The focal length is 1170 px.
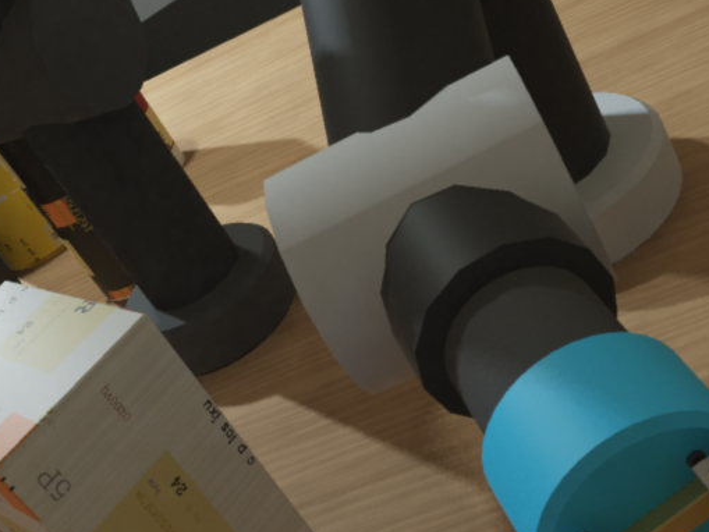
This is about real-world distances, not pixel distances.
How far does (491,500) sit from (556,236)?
149 mm

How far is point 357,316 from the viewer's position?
0.39m

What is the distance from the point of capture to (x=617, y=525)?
0.953 ft

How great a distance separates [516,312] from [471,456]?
0.544 feet

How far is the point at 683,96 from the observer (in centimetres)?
61.6

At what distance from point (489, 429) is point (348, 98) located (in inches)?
5.94

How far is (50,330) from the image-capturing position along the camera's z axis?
40.1cm

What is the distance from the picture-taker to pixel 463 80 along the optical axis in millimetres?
401

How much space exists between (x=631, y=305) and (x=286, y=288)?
202mm

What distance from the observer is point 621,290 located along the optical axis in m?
0.52

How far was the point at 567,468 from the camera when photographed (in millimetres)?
280

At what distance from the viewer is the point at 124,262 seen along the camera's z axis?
61.6 cm

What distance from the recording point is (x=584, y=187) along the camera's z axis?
53.1cm

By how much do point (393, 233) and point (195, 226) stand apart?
251 millimetres

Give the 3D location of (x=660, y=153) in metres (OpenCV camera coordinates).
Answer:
(0.139, -0.051, 0.533)

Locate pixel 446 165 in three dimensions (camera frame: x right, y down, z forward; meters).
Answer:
(0.030, -0.033, 0.378)

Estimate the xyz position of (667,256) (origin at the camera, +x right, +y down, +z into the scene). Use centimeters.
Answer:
(14.0, -0.4, 52.2)
